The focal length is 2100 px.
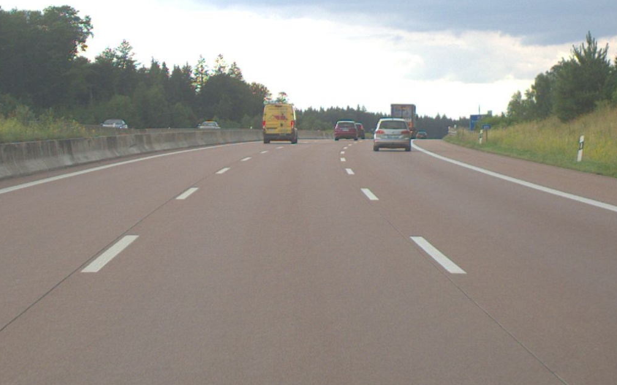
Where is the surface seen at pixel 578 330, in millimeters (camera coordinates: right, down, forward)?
(1912, 969, 14955)

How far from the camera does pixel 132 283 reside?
60.8ft

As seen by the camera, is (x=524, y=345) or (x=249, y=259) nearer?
(x=524, y=345)

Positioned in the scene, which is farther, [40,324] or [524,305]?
[524,305]

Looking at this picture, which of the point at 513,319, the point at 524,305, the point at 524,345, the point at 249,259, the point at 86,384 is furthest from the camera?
the point at 249,259

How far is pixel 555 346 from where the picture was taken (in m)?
14.0

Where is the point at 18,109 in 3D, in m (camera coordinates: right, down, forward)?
(-8.01, -2.28, 57.83)

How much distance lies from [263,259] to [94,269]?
88.2 inches

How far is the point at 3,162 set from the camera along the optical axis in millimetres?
46091

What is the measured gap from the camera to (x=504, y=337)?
14337mm

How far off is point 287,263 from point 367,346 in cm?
746

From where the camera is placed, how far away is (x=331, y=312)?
16009mm

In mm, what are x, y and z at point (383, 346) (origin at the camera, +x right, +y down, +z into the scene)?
(488, 1002, 13810)

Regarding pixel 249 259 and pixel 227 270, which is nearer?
pixel 227 270

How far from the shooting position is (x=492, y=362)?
13.0 meters

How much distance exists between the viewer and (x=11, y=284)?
1829cm

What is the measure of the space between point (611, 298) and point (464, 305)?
1.51m

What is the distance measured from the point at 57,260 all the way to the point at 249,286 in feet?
10.8

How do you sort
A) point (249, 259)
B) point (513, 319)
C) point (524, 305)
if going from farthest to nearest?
1. point (249, 259)
2. point (524, 305)
3. point (513, 319)

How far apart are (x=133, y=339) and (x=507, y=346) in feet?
8.13

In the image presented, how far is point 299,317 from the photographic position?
15649mm

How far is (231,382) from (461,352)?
2117 mm

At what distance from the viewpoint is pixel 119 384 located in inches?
460
